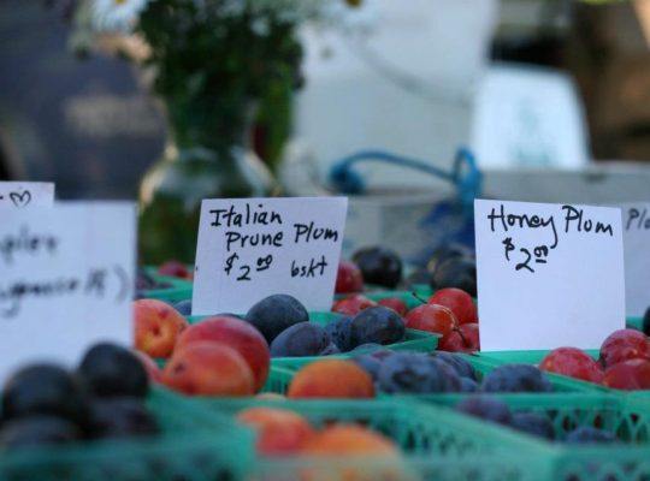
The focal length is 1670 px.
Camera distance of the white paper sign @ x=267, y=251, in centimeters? 118.7 cm
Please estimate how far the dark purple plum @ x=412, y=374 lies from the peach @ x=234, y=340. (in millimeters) 106 mm
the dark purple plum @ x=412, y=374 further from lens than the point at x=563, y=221 no
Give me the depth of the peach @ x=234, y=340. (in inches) 37.7 in
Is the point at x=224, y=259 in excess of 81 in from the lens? no
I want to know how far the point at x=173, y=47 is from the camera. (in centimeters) 170.9 cm
